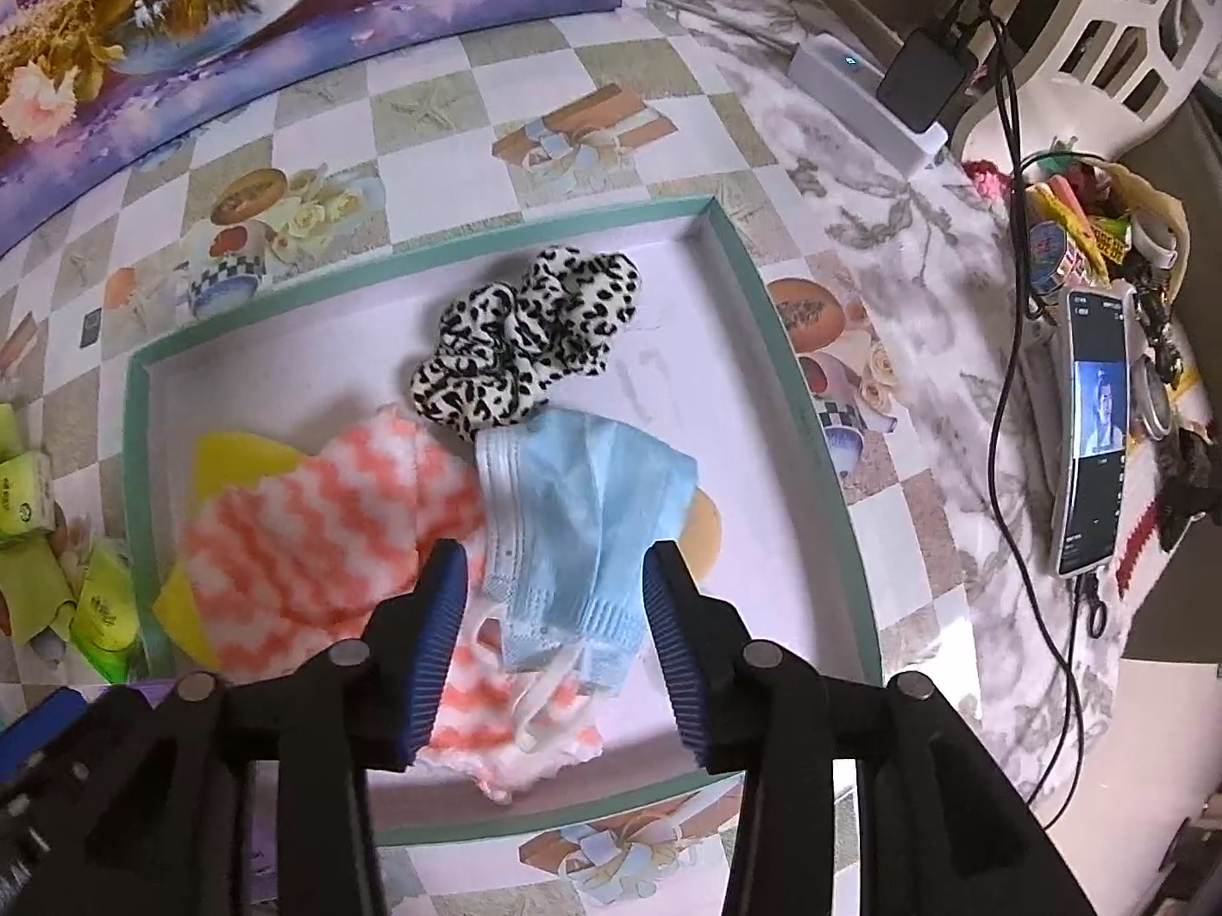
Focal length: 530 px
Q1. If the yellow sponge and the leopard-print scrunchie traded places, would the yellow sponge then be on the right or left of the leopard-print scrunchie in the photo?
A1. Right

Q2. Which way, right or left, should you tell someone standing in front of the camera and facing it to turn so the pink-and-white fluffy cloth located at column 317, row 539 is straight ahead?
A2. Right

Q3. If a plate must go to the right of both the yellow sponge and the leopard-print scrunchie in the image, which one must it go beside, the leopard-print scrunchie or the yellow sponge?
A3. The leopard-print scrunchie

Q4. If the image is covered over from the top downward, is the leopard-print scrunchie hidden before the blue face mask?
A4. Yes

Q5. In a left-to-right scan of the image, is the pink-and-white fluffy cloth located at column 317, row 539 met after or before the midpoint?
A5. Before

